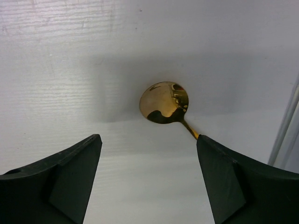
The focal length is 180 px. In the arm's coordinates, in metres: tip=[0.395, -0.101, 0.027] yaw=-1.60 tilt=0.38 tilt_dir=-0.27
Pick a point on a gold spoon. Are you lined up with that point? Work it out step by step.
Gold spoon: at (163, 103)
Spot straight below the gripper: (145, 123)
Gap right in the image ≈ 0.015 m
Gap up in the image ≈ 0.019 m
Image right, in the arm's axes = (cos(yaw), sin(yaw)) = (cos(-1.60), sin(-1.60)) = (-0.029, -1.000)
Image up, in the arm's axes = (-sin(yaw), cos(yaw)) = (1.000, -0.029)
Move = gap right × image right + gap up × image up = 0.015 × (-0.029, -1.000) + 0.019 × (1.000, -0.029) = (0.019, -0.016) m
Target = tip + move = (0.395, -0.101) + (0.019, -0.016) = (0.414, -0.117) m
Distance to move = √(0.019² + (-0.016)²) = 0.025 m
Lined up (within 0.02 m)? 0.025 ≥ 0.02, so no
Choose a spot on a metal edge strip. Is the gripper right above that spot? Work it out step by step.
Metal edge strip: at (285, 135)
Spot straight below the gripper: (145, 123)
Gap right in the image ≈ 0.150 m
Gap up in the image ≈ -0.030 m
Image right, in the arm's axes = (cos(yaw), sin(yaw)) = (cos(-1.60), sin(-1.60)) = (-0.029, -1.000)
Image up, in the arm's axes = (-sin(yaw), cos(yaw)) = (1.000, -0.029)
Move = gap right × image right + gap up × image up = 0.150 × (-0.029, -1.000) + (-0.030) × (1.000, -0.029) = (-0.034, -0.149) m
Target = tip + move = (0.395, -0.101) + (-0.034, -0.149) = (0.361, -0.250) m
Distance to move = √((-0.034)² + (-0.149)²) = 0.153 m
Lined up (within 0.02 m)? 0.153 ≥ 0.02, so no
